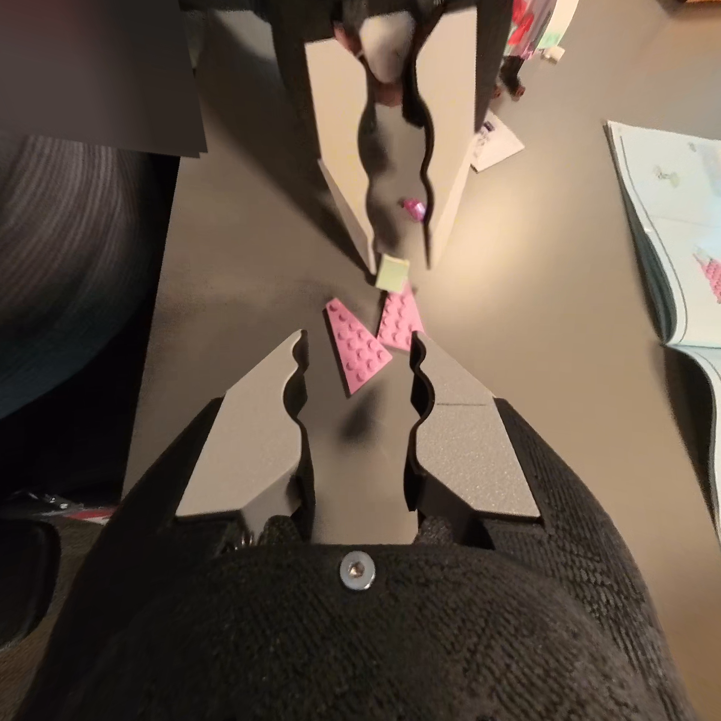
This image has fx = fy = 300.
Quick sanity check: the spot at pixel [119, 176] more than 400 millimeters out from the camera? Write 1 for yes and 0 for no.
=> 0
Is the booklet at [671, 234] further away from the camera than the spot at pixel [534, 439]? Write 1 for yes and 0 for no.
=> 1
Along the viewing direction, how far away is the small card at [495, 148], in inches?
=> 9.0 inches.
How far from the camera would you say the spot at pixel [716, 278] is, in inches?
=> 8.0 inches.
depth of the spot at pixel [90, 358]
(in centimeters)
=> 23.0 centimeters.
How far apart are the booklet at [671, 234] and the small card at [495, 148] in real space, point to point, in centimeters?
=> 13.9 centimeters.
